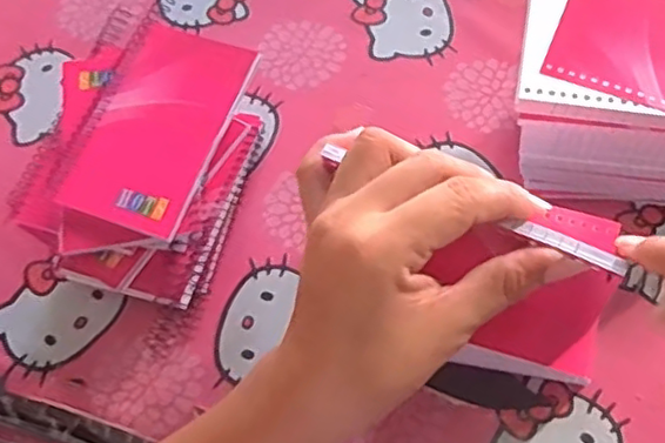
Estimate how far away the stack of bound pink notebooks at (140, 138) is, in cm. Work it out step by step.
Edges: (187, 32), (99, 291)
Real span: about 17.5 cm
Span in the image = sqrt((187 - 99)^2 + (291 - 32)^2) = 274 px
Focal length: about 710 px
Depth = focal length * real span / span in the image = 710 * 17.5 / 274 = 45.3 cm
